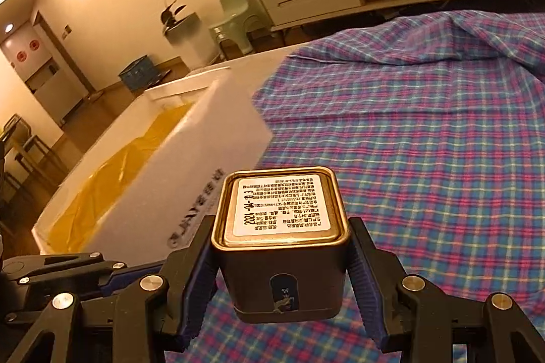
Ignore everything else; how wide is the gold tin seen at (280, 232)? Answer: roughly 4 cm
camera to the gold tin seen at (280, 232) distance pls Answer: roughly 10 cm
